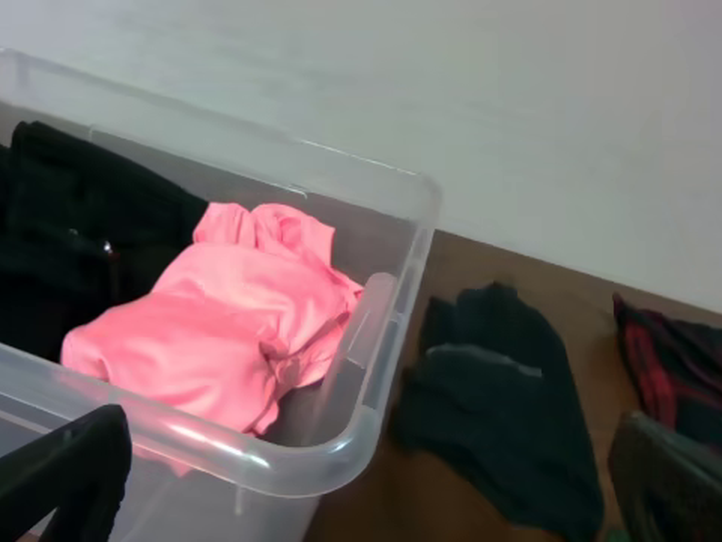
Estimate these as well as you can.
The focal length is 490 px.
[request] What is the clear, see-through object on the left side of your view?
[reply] It is a clear plastic storage bin.
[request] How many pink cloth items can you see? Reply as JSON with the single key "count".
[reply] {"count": 1}
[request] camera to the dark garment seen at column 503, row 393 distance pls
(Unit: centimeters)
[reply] It's about 32.5 cm away.
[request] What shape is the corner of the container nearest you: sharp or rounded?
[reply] Rounded
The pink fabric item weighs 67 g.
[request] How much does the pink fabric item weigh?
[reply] 67 g
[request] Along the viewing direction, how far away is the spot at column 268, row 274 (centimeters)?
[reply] About 31.7 cm.
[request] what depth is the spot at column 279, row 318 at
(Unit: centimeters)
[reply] Around 29.6 cm.
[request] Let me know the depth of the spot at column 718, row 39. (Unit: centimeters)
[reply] I'd say 47.5 cm.
